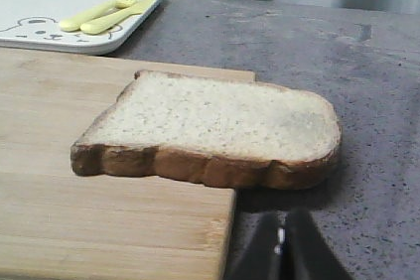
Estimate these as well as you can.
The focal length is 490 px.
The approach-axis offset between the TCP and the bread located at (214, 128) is 157 millimetres.
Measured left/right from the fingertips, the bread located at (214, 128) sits 41 millimetres to the left.
